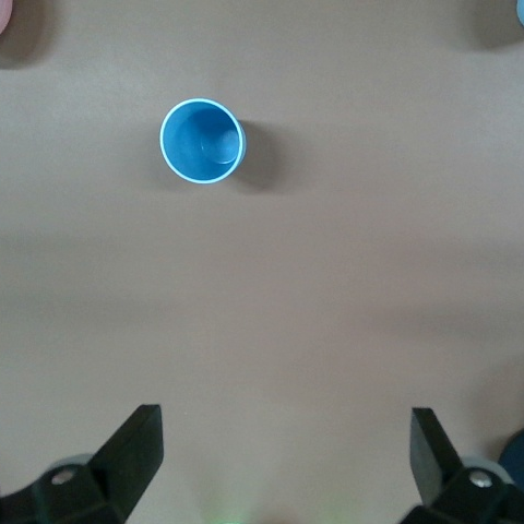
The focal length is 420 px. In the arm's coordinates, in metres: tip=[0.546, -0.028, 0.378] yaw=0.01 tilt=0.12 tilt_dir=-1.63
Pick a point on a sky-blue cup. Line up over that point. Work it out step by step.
Sky-blue cup: at (202, 137)
Going straight down, the gripper lands at: (308, 240)
Offset right in the image ≈ -0.123 m
Offset up in the image ≈ 0.128 m
Image right, in the arm's axes = (cos(yaw), sin(yaw)) = (cos(0.01), sin(0.01)) = (1.000, 0.010)
Image up, in the arm's axes = (-sin(yaw), cos(yaw)) = (-0.010, 1.000)
Move = offset right × image right + offset up × image up = -0.123 × (1.000, 0.010) + 0.128 × (-0.010, 1.000) = (-0.124, 0.127) m
New position = tip + move = (0.546, -0.028) + (-0.124, 0.127) = (0.422, 0.099) m
Distance to move = √((-0.124)² + 0.127²) = 0.177 m
Lined up before moving (within 0.02 m)? 0.177 ≥ 0.02, so no
